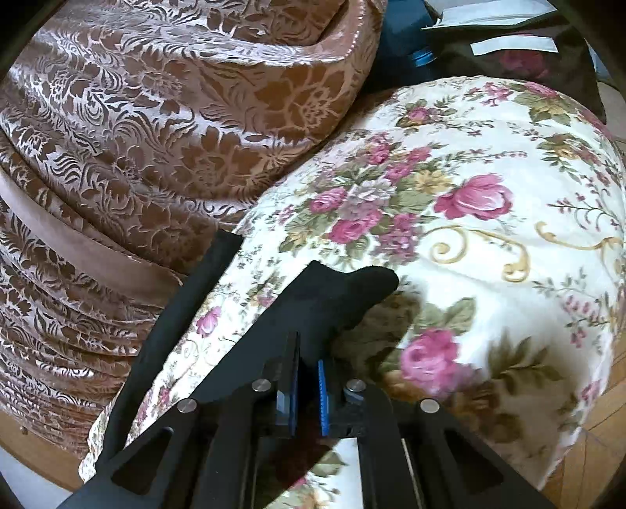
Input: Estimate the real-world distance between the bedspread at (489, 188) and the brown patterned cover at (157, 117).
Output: approximately 0.532 meters
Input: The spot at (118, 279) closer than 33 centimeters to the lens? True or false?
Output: false
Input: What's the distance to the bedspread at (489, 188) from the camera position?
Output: approximately 0.146 meters
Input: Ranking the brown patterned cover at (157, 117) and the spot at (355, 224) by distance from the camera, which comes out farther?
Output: the brown patterned cover at (157, 117)
